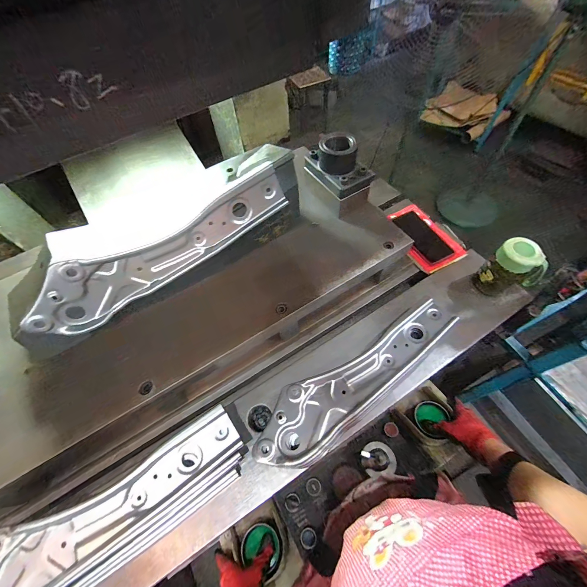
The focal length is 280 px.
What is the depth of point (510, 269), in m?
0.529
